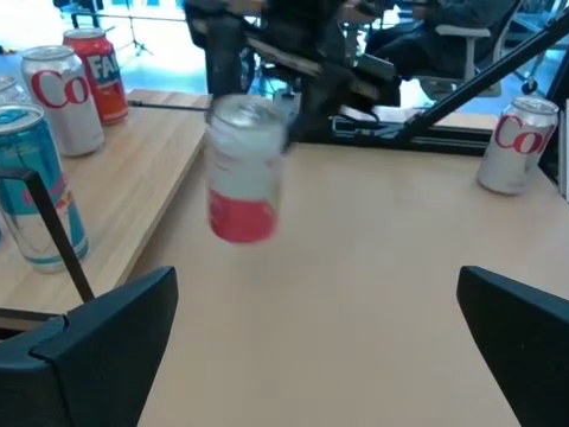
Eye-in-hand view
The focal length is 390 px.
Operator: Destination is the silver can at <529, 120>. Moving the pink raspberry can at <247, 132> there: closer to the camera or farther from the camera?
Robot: Farther
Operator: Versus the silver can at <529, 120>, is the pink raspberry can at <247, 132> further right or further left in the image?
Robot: Left
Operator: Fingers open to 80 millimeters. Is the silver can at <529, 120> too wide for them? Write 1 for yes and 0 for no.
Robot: 0
